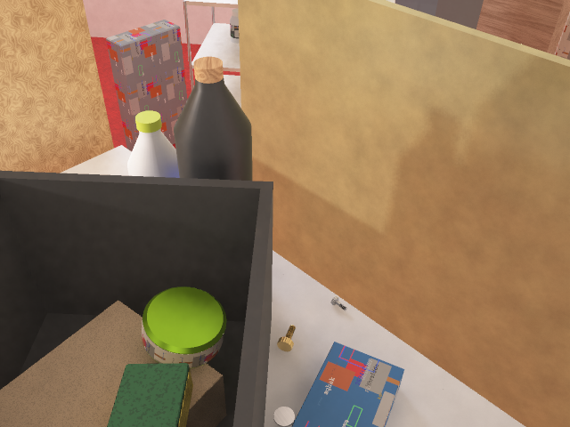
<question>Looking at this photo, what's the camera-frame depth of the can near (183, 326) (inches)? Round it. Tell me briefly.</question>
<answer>22 in.</answer>
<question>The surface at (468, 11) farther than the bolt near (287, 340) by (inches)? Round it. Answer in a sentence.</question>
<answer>The gap is 53 in.</answer>
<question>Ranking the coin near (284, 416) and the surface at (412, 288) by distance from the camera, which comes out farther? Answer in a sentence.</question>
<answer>I think the surface at (412, 288).</answer>
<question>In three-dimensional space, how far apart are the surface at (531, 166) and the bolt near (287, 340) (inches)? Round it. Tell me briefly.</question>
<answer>Approximately 17 in.</answer>
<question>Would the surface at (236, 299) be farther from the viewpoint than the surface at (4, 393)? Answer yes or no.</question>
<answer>yes</answer>
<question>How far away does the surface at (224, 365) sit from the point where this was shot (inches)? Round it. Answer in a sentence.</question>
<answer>I'd estimate 26 in.</answer>
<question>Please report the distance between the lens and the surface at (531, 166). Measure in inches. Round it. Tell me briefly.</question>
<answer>Looks like 32 in.</answer>
